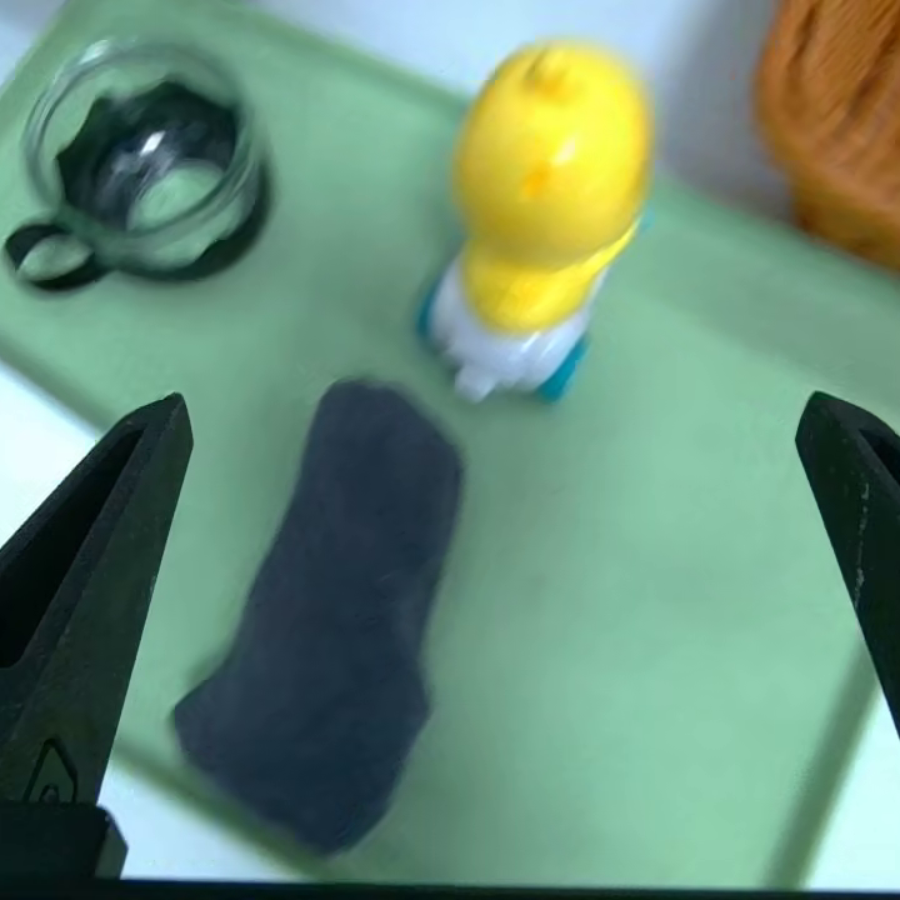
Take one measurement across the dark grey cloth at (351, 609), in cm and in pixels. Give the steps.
Actual size ≈ 11.7 cm
Opposite edges: (255, 813), (437, 430)
Apparent size = √((437 - 255)² + (813 - 430)²) = 424 px
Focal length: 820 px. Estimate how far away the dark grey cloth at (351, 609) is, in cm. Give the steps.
Depth = focal length · actual size / apparent size = 820 · 11.7 / 424 = 22.6 cm
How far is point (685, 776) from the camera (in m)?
0.262
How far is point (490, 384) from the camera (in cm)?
28.4
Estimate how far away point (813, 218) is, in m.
0.282
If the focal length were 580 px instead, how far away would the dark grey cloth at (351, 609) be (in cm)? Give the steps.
Depth = focal length · actual size / apparent size = 580 · 11.7 / 424 = 16.0 cm
